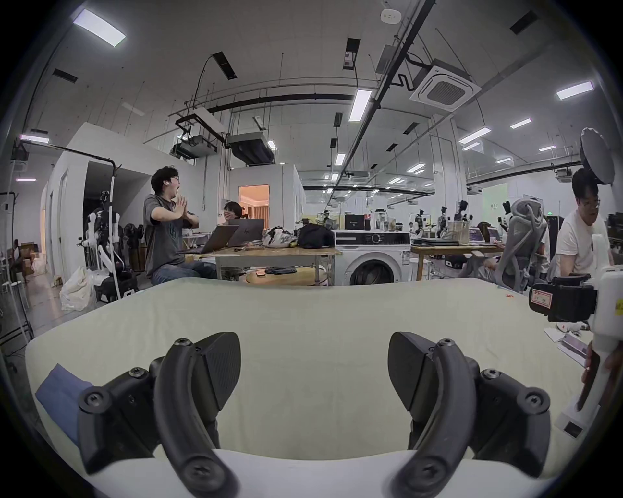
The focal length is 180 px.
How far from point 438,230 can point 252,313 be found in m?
5.52

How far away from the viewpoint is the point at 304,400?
0.26 meters

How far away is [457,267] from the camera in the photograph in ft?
10.54

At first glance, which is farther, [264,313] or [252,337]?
[264,313]

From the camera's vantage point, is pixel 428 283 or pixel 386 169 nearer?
pixel 428 283

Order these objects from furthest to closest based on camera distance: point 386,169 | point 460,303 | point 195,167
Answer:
point 386,169 > point 195,167 > point 460,303

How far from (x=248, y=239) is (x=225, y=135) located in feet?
17.17

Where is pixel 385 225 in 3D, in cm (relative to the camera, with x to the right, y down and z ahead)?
(56.7, -18.5, 134.2)

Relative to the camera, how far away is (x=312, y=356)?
39.3cm

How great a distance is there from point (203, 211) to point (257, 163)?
239.8 centimetres

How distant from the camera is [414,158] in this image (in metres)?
6.58

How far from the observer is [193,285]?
0.90m

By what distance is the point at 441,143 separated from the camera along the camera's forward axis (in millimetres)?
4811

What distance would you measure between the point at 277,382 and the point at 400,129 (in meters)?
8.75

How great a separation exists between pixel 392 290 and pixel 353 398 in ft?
2.28

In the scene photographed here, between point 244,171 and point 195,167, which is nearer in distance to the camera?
point 195,167

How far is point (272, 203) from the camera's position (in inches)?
234.78

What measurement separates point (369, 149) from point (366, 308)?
906.1 cm

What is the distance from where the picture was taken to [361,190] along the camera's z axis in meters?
7.76

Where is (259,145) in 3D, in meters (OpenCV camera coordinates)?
(-1.463, -2.944, 4.546)

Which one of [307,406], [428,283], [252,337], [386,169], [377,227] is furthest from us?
[386,169]

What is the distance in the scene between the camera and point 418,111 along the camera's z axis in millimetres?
4595

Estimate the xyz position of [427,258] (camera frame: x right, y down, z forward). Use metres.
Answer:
(3.104, 0.249, 4.348)
